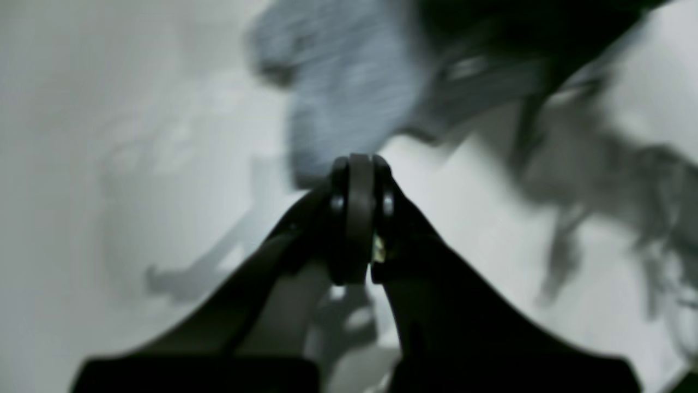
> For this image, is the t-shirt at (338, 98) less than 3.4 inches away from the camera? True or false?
False
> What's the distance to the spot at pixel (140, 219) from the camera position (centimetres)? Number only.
18
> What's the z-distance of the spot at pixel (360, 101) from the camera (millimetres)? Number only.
216
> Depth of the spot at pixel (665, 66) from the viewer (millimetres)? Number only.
233
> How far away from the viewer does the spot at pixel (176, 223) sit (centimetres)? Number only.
18
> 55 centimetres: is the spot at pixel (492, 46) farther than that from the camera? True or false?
False
